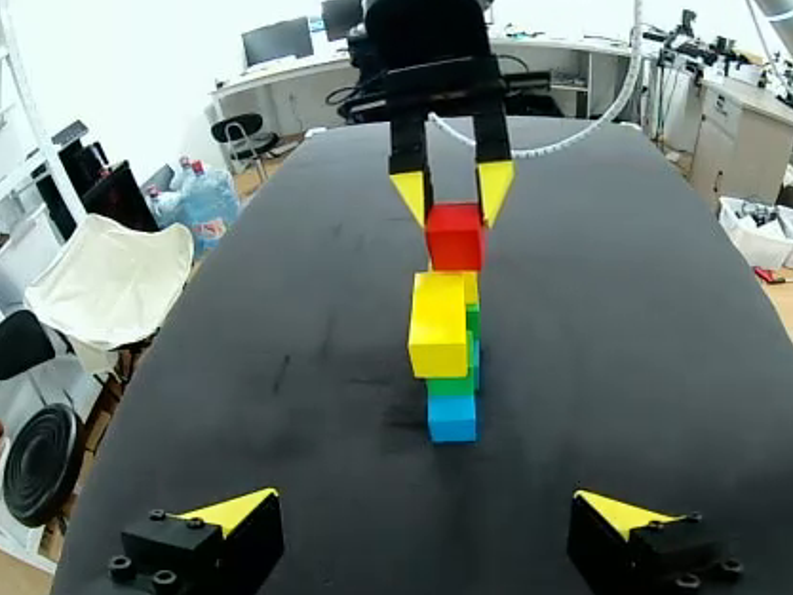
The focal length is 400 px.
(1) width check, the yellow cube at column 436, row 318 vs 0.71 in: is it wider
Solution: yes
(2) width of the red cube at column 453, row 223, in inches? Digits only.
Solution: 1.3
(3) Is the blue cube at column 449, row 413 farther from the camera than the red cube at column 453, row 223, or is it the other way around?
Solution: blue cube
